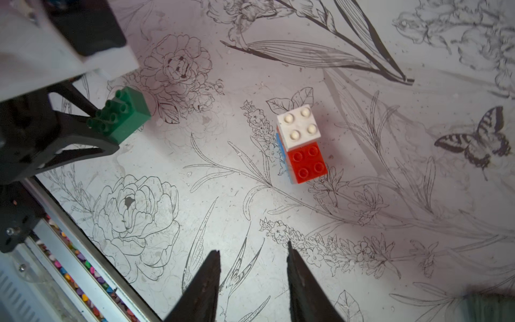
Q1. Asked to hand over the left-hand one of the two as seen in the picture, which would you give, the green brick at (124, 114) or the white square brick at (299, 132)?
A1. the green brick

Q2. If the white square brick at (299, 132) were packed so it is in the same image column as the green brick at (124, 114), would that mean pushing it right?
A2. no

